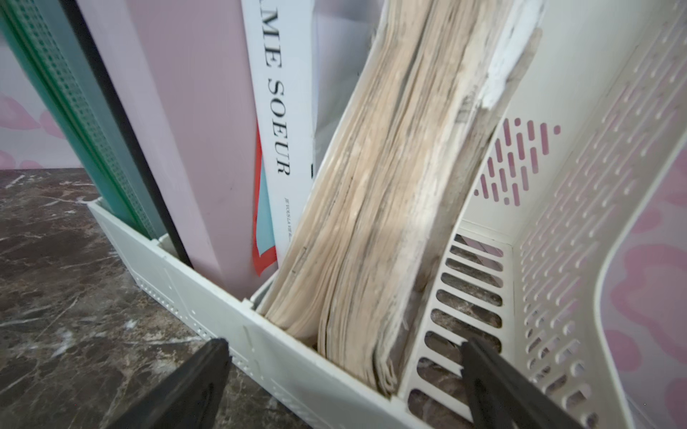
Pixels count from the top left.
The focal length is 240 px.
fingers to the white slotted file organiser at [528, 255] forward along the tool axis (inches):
5.4
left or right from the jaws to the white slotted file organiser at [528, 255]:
right
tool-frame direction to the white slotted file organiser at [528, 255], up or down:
down
